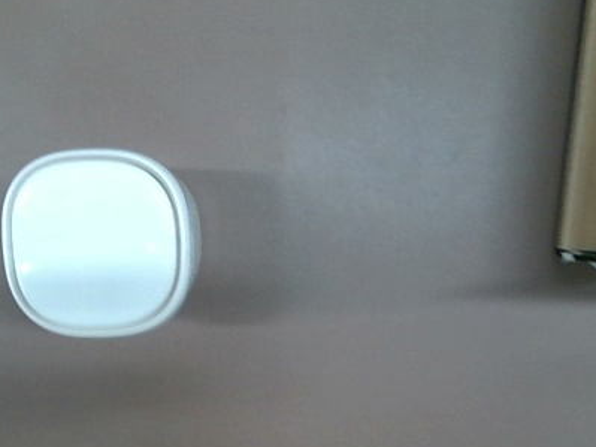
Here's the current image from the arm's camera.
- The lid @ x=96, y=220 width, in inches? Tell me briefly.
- Edge to edge, the lid @ x=96, y=220 spans 5.3in.
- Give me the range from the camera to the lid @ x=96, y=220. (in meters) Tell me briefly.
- From the lens, the lid @ x=96, y=220 is about 0.396m away.
